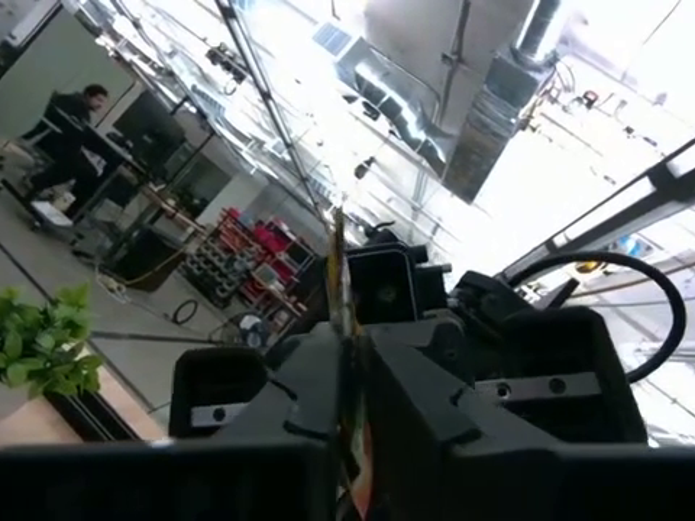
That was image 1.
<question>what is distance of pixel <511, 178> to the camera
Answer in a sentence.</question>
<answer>Pixel <511, 178> lies at roughly 3.89 metres from the camera.</answer>
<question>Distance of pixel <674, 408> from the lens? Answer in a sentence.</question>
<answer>From the viewpoint of this photo, pixel <674, 408> is 3.87 metres away.</answer>
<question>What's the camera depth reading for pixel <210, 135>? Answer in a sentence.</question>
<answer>The range from the camera to pixel <210, 135> is 4.69 metres.</answer>
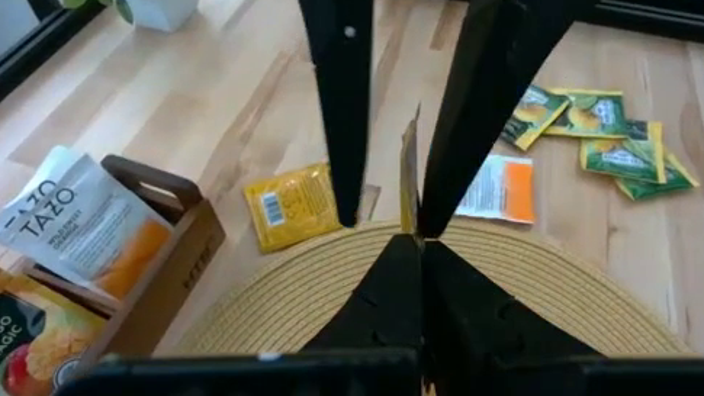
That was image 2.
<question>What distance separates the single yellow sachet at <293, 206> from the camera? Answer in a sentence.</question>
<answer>Measured from the camera, the single yellow sachet at <293, 206> is 0.36 metres away.</answer>
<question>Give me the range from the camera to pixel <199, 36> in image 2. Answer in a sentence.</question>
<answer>The scene depth at pixel <199, 36> in image 2 is 0.49 metres.</answer>
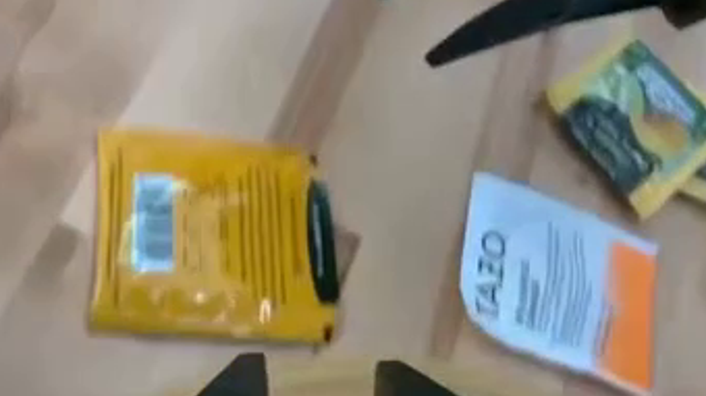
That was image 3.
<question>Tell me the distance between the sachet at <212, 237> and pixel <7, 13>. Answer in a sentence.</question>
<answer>Between the sachet at <212, 237> and pixel <7, 13>, the distance is 0.10 metres.</answer>
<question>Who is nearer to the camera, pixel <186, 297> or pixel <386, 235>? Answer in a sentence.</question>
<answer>Comparing how far pixel <186, 297> and pixel <386, 235> are from the camera, the nearer is pixel <186, 297>.</answer>
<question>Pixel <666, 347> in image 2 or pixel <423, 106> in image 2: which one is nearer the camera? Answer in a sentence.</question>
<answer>Between pixel <666, 347> in image 2 and pixel <423, 106> in image 2, the one closer to the camera is pixel <666, 347> in image 2.</answer>
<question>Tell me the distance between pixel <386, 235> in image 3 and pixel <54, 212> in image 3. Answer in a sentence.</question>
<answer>The straight-line distance between pixel <386, 235> in image 3 and pixel <54, 212> in image 3 is 0.11 metres.</answer>
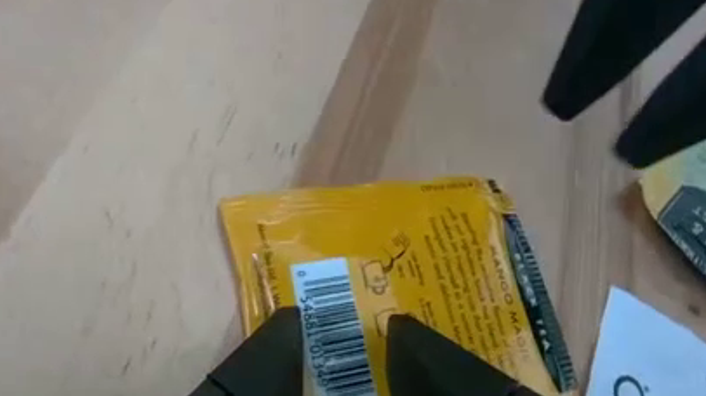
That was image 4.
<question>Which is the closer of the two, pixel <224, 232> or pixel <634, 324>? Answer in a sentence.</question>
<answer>Weighing pixel <224, 232> against pixel <634, 324> for camera distance, the nearer is pixel <224, 232>.</answer>
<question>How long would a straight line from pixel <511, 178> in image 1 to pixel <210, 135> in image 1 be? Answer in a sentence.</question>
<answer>The vector from pixel <511, 178> in image 1 to pixel <210, 135> in image 1 has a length of 2.90 metres.</answer>
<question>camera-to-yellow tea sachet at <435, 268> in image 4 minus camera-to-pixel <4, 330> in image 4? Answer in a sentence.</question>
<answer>How much farther the yellow tea sachet at <435, 268> in image 4 is than pixel <4, 330> in image 4 from the camera: 0.04 metres.</answer>
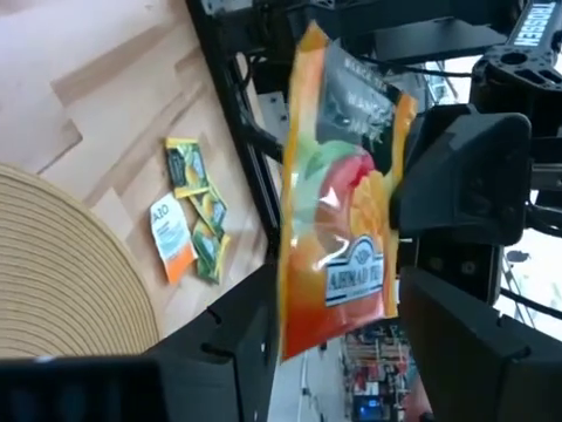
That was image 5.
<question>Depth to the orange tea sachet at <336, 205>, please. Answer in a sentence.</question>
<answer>In this image, the depth of the orange tea sachet at <336, 205> is roughly 0.10 metres.</answer>
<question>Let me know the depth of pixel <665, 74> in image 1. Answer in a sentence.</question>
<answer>Looking through the camera, pixel <665, 74> in image 1 is about 2.56 metres away.</answer>
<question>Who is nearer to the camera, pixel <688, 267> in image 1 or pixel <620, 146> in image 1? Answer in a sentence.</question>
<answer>Between pixel <620, 146> in image 1 and pixel <688, 267> in image 1, the nearer to the camera turns out to be pixel <620, 146> in image 1.</answer>
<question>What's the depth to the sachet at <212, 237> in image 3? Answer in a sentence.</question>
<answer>The photo places the sachet at <212, 237> in image 3 at a depth of 0.20 metres.</answer>
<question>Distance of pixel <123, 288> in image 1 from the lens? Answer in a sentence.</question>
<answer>The distance between the lens and pixel <123, 288> in image 1 is 4.13 metres.</answer>
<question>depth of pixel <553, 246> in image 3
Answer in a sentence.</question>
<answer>Pixel <553, 246> in image 3 has a depth from the camera of 0.26 metres.</answer>
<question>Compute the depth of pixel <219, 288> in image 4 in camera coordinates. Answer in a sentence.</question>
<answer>Seen from the camera, pixel <219, 288> in image 4 lies at a depth of 0.11 metres.</answer>
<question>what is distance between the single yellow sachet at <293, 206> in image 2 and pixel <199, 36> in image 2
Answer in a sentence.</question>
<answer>The vector from the single yellow sachet at <293, 206> in image 2 to pixel <199, 36> in image 2 has a length of 0.25 metres.</answer>
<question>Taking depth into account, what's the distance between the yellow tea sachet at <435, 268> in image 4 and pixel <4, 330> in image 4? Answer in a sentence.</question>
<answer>A straight line from the yellow tea sachet at <435, 268> in image 4 to pixel <4, 330> in image 4 would be 0.09 metres long.</answer>
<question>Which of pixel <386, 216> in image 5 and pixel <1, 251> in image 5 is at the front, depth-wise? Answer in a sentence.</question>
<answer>For pixel <386, 216> in image 5 versus pixel <1, 251> in image 5, closer to the camera is pixel <386, 216> in image 5.</answer>
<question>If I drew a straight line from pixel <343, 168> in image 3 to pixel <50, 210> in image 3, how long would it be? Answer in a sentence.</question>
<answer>Taking depth into account, pixel <343, 168> in image 3 and pixel <50, 210> in image 3 are 0.10 metres apart.</answer>
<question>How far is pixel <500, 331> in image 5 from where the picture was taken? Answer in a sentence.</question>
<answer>Judging by eye, pixel <500, 331> in image 5 is 0.07 metres from the camera.</answer>
